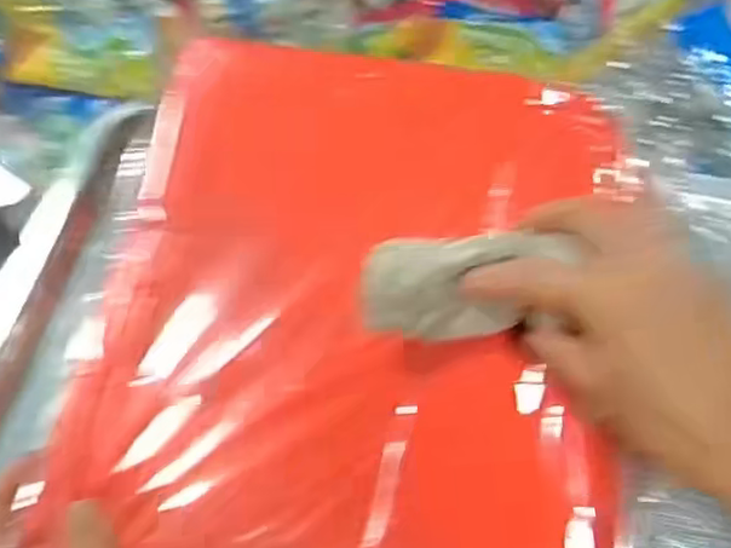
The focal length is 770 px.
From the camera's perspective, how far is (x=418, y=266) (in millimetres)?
372

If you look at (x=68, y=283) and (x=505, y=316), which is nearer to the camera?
(x=505, y=316)

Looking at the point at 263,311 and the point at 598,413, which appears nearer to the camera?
the point at 598,413

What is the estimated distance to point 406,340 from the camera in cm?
37.2

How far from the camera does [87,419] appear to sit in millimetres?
357

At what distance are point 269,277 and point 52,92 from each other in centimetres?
38.4

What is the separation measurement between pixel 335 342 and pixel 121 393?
10.2 cm

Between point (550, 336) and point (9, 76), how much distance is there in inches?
20.63

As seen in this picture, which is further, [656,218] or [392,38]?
[392,38]

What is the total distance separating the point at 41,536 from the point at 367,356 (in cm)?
16.3

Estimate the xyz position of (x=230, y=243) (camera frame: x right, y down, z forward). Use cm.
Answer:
(-6.7, -1.4, 39.4)

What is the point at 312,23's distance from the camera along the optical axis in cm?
66.9

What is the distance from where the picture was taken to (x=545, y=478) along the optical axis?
0.333 m

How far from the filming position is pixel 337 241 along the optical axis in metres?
0.399

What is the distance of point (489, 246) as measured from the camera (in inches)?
14.18

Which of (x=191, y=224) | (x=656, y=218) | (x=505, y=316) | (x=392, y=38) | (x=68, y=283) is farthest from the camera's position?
(x=392, y=38)

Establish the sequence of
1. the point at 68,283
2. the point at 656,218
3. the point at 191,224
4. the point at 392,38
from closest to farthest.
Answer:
the point at 656,218 < the point at 191,224 < the point at 68,283 < the point at 392,38

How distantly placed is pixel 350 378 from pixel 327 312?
0.035 m

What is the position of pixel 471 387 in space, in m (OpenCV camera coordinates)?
(0.050, 0.054, 0.357)

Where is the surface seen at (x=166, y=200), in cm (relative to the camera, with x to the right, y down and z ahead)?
(-10.0, -3.6, 40.0)

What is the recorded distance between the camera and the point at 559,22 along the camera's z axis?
28.05 inches

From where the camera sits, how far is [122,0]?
0.690 m

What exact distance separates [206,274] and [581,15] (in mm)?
481
